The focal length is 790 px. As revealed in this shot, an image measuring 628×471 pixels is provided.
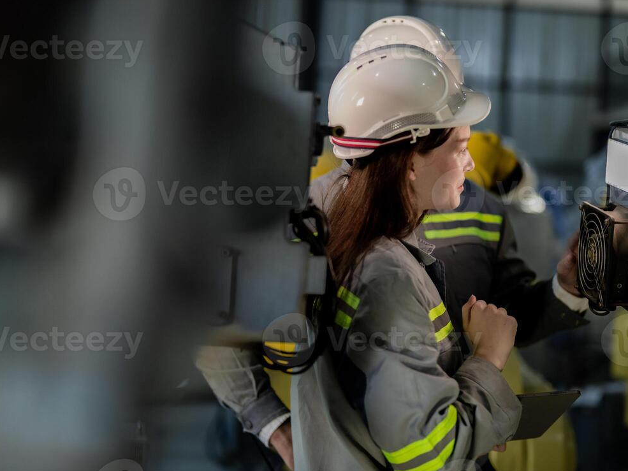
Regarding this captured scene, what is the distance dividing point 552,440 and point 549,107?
423 inches

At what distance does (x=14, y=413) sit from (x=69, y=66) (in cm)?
59

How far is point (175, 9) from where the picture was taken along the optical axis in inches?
51.3

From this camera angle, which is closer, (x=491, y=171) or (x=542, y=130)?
(x=491, y=171)

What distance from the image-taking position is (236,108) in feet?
4.51

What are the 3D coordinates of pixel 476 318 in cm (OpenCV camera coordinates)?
(33, 17, 161)

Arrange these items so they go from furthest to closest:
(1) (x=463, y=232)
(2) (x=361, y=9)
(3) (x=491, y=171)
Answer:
(2) (x=361, y=9)
(3) (x=491, y=171)
(1) (x=463, y=232)

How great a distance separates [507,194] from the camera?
3.23 meters

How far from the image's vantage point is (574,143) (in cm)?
1296

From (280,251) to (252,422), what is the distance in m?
0.88

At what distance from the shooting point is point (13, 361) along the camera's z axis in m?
1.36

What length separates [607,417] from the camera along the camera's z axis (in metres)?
4.36

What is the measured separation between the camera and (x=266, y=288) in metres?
1.44

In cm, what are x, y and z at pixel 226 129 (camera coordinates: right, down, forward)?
(-16, -19, 139)

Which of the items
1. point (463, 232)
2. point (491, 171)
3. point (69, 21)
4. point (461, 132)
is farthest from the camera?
point (491, 171)

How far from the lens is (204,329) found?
1.41 metres

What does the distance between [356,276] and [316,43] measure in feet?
36.7

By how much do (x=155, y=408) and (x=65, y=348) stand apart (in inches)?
7.6

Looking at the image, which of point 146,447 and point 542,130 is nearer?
point 146,447

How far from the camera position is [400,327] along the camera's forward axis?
1.44m

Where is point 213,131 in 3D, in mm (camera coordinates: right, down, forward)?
(-176, -182, 1375)

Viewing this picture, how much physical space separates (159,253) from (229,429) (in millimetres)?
3926

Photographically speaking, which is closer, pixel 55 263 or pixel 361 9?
pixel 55 263
